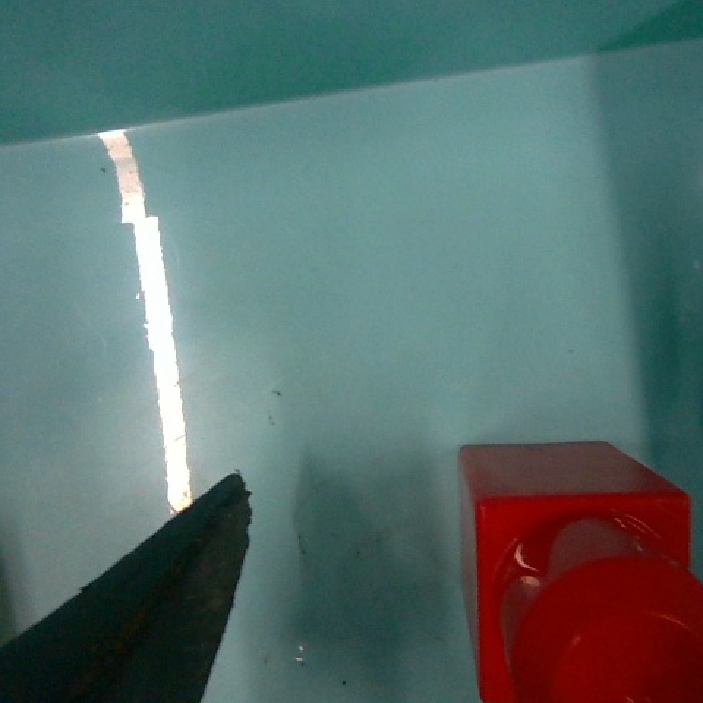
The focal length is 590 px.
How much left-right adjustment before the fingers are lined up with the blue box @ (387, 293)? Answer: left by 0.7 in
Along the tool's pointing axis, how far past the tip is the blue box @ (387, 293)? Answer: 1.3 in
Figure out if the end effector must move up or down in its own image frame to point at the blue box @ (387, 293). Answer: up
